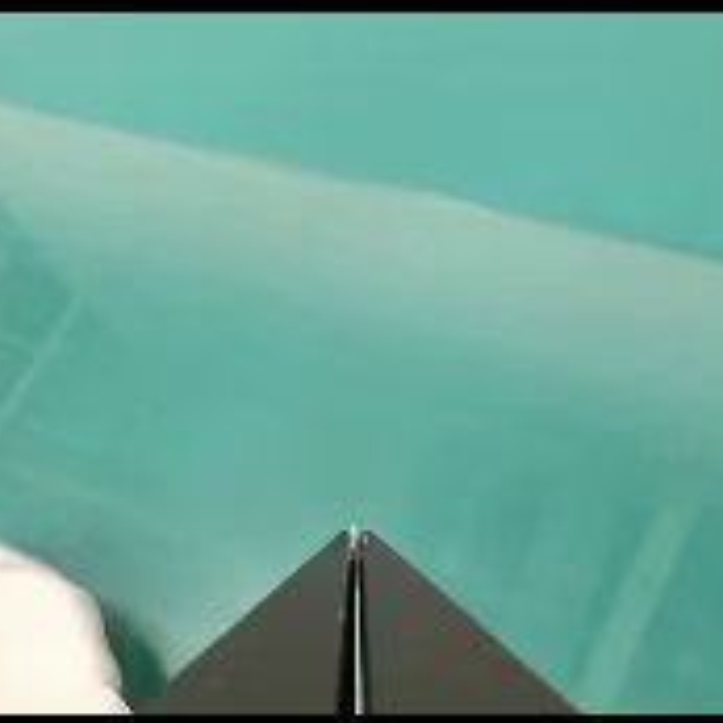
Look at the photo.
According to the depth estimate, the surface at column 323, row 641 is 12.0 centimetres from the camera.
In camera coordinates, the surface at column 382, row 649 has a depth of 12.2 centimetres.
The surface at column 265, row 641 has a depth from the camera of 11.9 centimetres.
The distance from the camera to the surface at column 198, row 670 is 11.1 centimetres.
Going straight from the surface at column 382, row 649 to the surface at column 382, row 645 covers 0.1 centimetres.
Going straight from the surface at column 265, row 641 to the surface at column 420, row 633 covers 2.1 centimetres.
